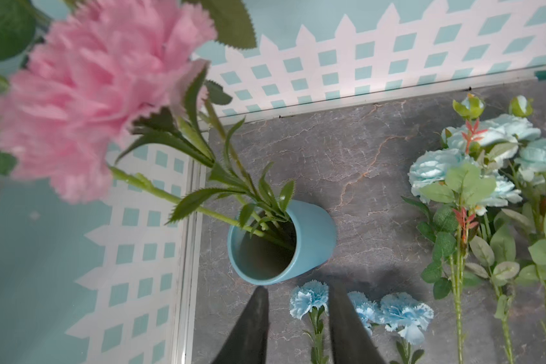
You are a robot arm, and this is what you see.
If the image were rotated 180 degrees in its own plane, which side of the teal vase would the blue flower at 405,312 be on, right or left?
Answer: Left.
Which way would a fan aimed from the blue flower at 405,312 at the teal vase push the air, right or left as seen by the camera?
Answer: Left.
